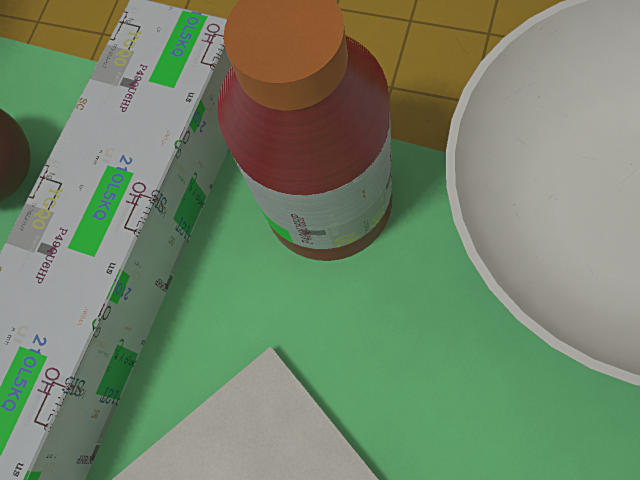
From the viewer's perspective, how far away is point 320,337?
253mm

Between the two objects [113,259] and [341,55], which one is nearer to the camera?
[341,55]

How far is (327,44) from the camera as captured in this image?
0.164 m

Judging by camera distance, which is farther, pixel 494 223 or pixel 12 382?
pixel 494 223

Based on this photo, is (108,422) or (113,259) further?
(108,422)

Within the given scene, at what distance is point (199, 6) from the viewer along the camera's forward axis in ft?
1.021

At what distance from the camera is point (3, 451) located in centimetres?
20.9

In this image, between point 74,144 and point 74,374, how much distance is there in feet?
0.269

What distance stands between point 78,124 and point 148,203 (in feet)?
0.142

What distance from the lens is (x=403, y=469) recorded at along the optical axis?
23.5 cm

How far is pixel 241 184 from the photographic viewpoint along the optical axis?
27.7 cm

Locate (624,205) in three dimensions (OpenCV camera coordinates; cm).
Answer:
(11.3, -1.3, 25.2)

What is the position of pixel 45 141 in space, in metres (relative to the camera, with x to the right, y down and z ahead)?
(-0.119, -0.043, 0.295)

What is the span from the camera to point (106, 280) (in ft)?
0.735

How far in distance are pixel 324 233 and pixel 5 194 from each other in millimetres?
133

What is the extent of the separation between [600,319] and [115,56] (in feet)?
0.651

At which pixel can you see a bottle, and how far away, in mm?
(308, 125), 179 mm

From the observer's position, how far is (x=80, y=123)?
24.5 cm
